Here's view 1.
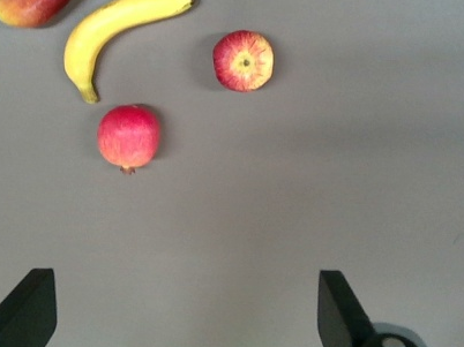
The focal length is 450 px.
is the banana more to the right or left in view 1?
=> Left.
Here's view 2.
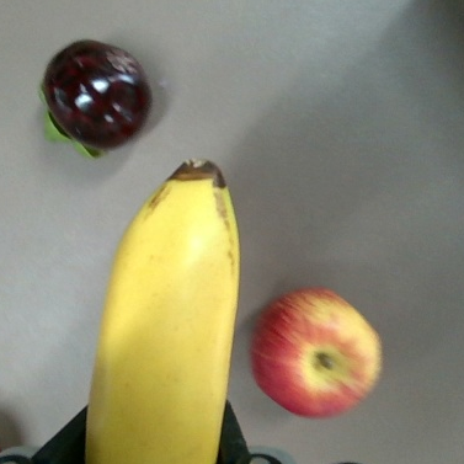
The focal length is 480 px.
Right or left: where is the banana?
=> Left.
